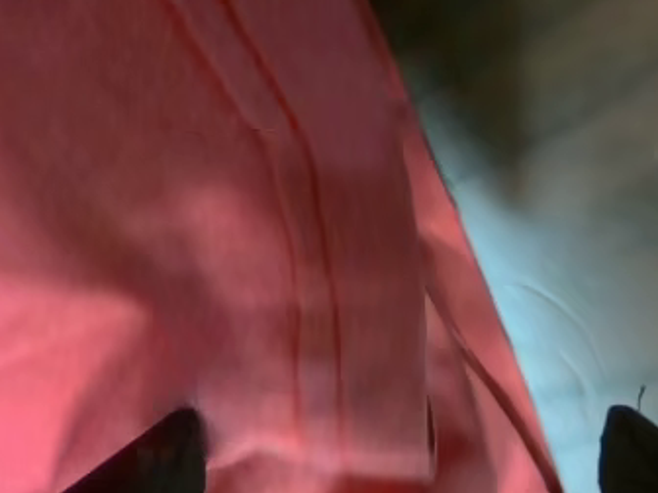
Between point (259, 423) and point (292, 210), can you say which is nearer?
point (292, 210)

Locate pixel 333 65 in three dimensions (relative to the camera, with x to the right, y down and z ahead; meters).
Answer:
(0.001, -0.027, 0.096)

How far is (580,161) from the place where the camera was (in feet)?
0.352

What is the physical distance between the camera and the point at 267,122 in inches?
3.98

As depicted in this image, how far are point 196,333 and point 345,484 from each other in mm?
49

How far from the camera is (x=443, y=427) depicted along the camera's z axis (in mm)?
132

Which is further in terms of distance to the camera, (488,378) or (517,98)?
(488,378)

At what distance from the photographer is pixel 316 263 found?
0.368 ft

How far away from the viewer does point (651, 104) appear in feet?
0.335

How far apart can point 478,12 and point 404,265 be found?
0.143ft

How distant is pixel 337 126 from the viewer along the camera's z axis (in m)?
0.101

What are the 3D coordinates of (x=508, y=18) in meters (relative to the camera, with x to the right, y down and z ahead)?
(0.028, -0.035, 0.095)

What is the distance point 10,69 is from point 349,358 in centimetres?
7.3

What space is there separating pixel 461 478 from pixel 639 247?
0.209 feet

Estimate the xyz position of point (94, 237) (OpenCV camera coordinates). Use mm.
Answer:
(-39, -2, 111)

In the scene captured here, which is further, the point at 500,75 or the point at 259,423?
the point at 259,423

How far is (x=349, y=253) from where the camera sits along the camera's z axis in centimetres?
11.1

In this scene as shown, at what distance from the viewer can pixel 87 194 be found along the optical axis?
0.108 meters

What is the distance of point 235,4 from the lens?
0.092m

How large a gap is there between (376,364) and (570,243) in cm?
4.3

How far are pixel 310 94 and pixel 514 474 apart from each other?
98 millimetres
